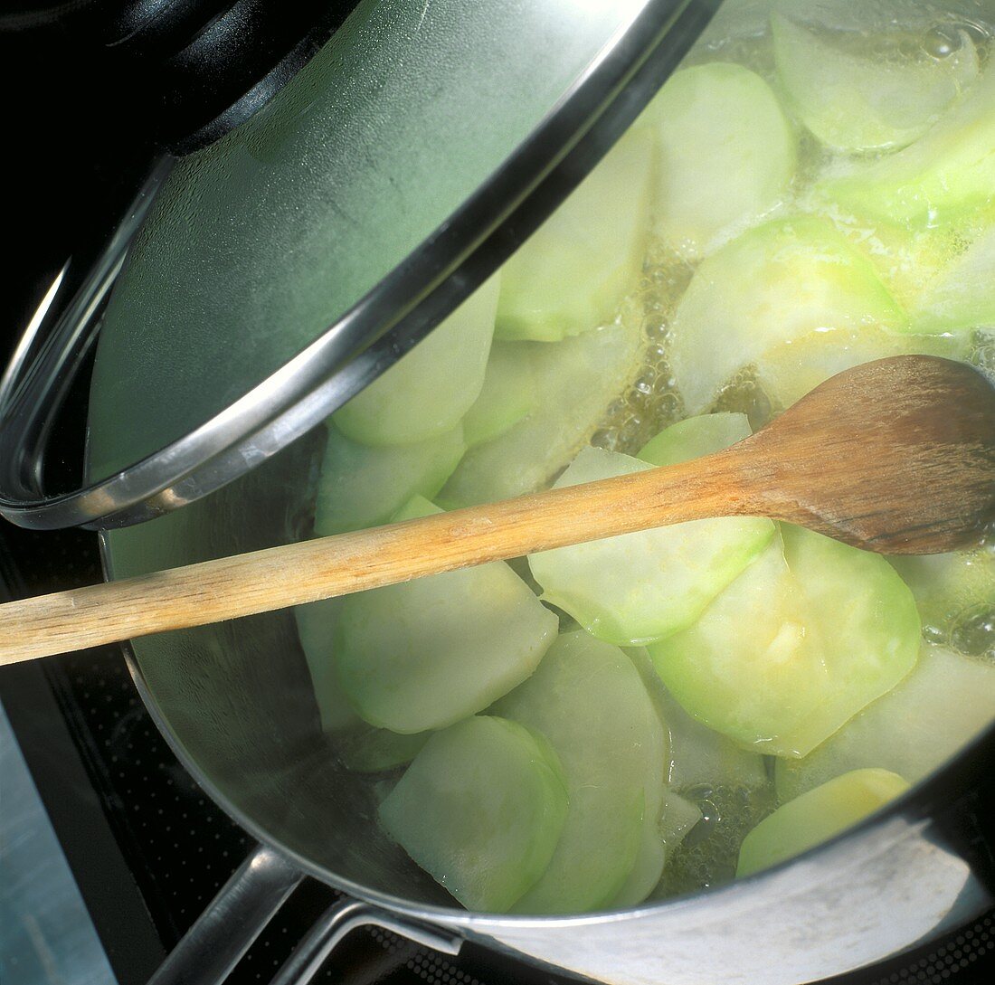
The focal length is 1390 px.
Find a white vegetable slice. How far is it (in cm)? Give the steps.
Pixel: (592, 767)
Edge pixels: (592, 638), (594, 908)
Size in pixels = sqrt((594 - 592)**2 + (908 - 638)**2) = 270 px
Physical size ~ 7.5 cm
Distance from the camera = focal length * physical size / size in pixels = 1390 * 7.5 / 270 = 38.6 cm
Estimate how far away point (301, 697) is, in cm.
41.9
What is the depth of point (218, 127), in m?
0.331
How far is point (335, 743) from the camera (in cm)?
41.3
